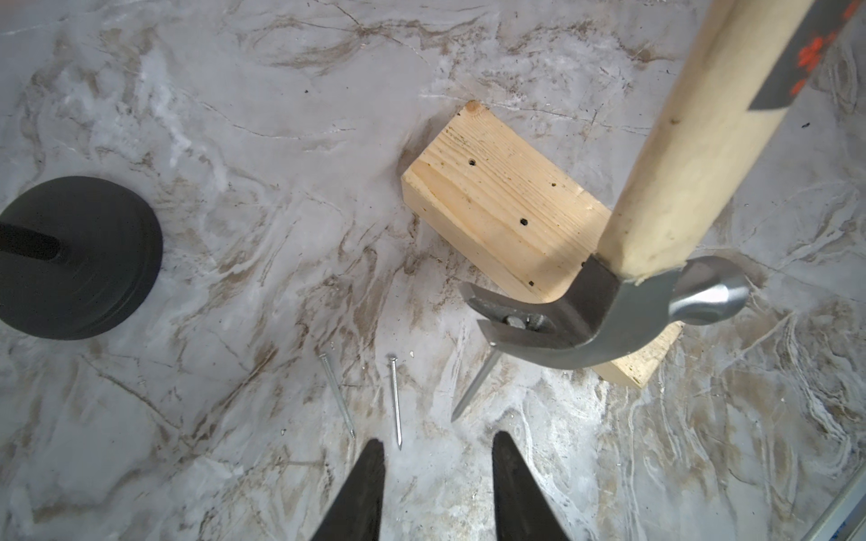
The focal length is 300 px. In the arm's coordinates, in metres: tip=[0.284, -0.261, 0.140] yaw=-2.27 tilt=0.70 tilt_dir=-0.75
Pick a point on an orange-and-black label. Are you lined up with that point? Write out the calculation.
Orange-and-black label: pixel (780, 81)
Where the gripper would land if lowered vertically: (420, 399)
Offset right in the image: about 0.086 m
Offset up in the image: about 0.089 m
Image right, in the arm's axes = (cos(yaw), sin(yaw)) = (cos(-2.27), sin(-2.27)) = (-0.644, -0.765)
Image up, in the arm's axes = (-sin(yaw), cos(yaw)) = (0.765, -0.644)
Move = offset right * image right + offset up * image up = 0.086 * (-0.644, -0.765) + 0.089 * (0.765, -0.644) = (0.013, -0.123) m
Target = tip + move = (0.284, -0.261) + (0.013, -0.123) = (0.297, -0.384) m
Length of the move = sqrt(0.013^2 + (-0.123)^2) = 0.124 m
Lined up (within 0.02 m)? 0.124 >= 0.02, so no
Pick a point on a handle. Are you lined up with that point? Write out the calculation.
Handle: pixel (762, 42)
Where the gripper would land if lowered vertically: (420, 399)
Offset right in the image: about 0.077 m
Offset up in the image: about 0.095 m
Image right, in the arm's axes = (cos(yaw), sin(yaw)) = (cos(-2.27), sin(-2.27)) = (-0.644, -0.765)
Image up, in the arm's axes = (-sin(yaw), cos(yaw)) = (0.765, -0.644)
Move = offset right * image right + offset up * image up = 0.077 * (-0.644, -0.765) + 0.095 * (0.765, -0.644) = (0.023, -0.120) m
Target = tip + move = (0.284, -0.261) + (0.023, -0.120) = (0.307, -0.381) m
Length of the move = sqrt(0.023^2 + (-0.120)^2) = 0.122 m
Lined up (within 0.02 m)? 0.122 >= 0.02, so no
